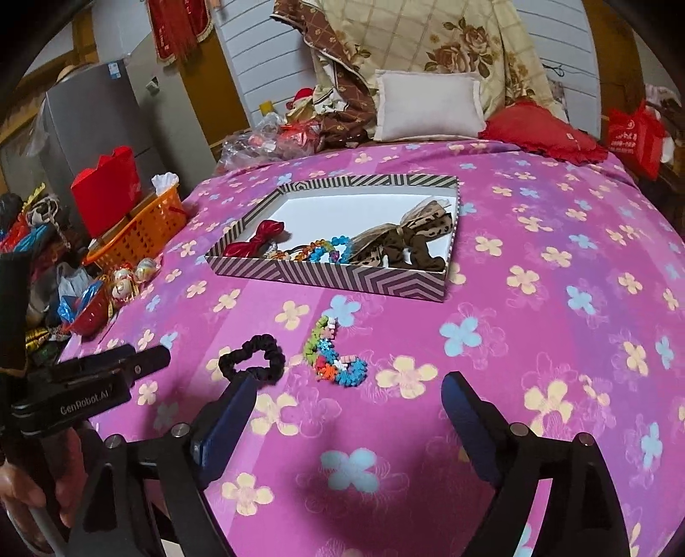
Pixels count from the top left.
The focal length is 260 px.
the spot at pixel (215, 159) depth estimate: 128.4 centimeters.
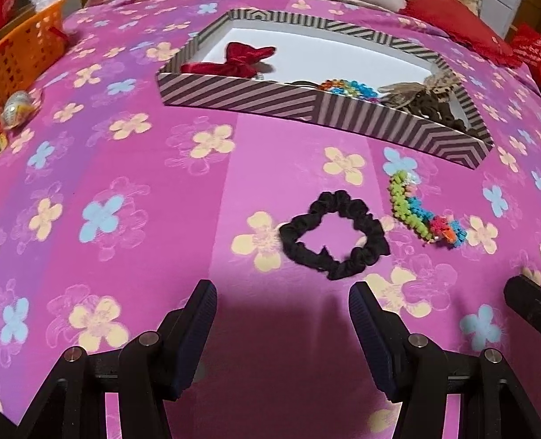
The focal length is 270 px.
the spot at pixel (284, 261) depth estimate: 16.3 centimeters.
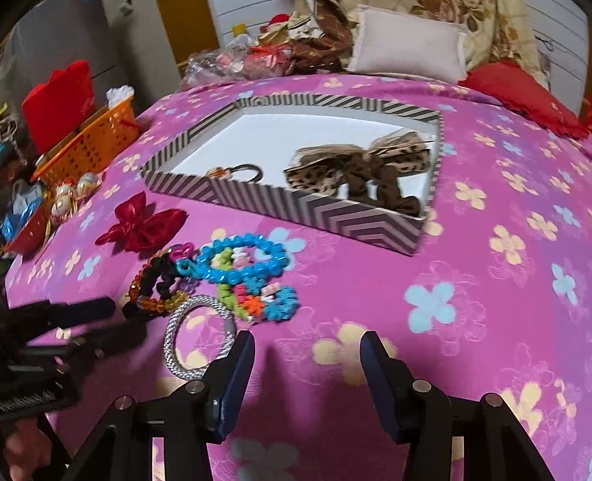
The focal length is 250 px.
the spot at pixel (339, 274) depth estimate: 16.9 centimeters.
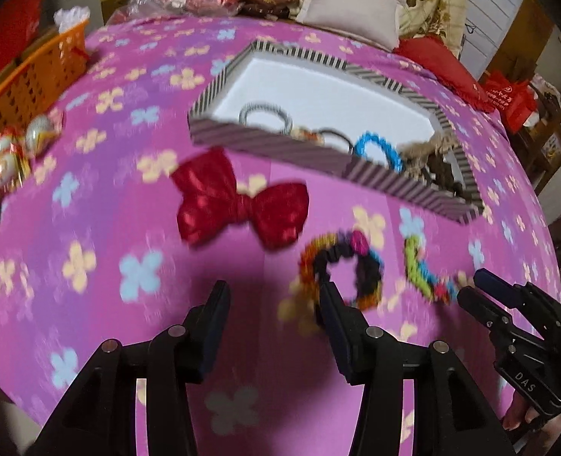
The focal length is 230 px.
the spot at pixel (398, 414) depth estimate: 4.0 centimeters.
